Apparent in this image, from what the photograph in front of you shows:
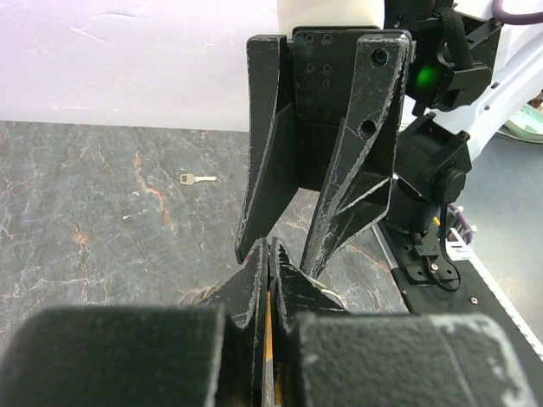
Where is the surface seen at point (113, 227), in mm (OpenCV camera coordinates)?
(-192, 29, 412)

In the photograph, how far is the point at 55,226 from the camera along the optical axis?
1.320 ft

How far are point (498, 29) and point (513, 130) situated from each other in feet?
1.867

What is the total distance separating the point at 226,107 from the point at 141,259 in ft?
1.192

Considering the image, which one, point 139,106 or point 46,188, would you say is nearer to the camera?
point 46,188

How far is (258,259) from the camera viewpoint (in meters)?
0.118

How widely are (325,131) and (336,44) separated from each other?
4.8cm

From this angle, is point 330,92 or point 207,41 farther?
point 207,41

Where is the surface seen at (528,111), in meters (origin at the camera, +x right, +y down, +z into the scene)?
(0.603, -0.217, 0.783)

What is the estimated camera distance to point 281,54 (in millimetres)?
179

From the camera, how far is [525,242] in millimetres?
480

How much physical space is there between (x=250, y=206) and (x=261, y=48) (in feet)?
0.278

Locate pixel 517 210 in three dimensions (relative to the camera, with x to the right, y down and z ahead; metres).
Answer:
(0.393, 0.012, 0.534)

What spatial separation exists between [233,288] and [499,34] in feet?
0.966

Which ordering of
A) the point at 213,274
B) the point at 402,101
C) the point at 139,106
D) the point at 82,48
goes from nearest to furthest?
the point at 402,101 < the point at 213,274 < the point at 82,48 < the point at 139,106

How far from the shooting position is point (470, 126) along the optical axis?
36.1 cm

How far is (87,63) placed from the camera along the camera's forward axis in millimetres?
563

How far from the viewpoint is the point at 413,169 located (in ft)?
1.250

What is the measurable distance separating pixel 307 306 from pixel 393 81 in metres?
0.116

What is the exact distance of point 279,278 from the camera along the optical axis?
10.0 cm

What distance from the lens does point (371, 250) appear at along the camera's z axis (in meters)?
0.435

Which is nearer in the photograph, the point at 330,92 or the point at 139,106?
the point at 330,92

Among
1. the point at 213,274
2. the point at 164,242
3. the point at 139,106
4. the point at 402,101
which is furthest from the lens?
the point at 139,106
